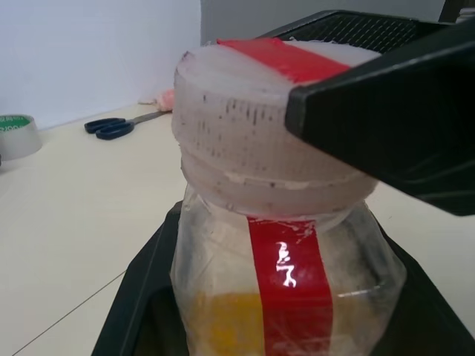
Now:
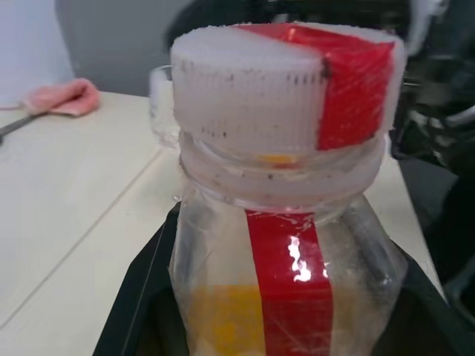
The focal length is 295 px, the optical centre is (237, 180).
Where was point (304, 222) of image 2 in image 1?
moved
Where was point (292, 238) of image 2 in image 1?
moved
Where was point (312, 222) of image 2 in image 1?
moved
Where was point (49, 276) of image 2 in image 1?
hidden
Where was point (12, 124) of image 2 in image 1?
[143, 116]
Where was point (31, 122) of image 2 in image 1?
[159, 116]
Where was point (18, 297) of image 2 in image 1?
[129, 259]
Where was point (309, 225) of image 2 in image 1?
moved
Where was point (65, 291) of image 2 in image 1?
hidden
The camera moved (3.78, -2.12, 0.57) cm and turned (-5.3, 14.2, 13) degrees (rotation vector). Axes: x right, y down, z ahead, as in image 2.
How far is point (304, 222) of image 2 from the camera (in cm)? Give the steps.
Match in image 1: it moved, so can't triangulate
Depth: about 6.2 cm
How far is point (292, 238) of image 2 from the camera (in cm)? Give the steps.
Match in image 1: it moved, so can't triangulate
Depth: about 6.1 cm
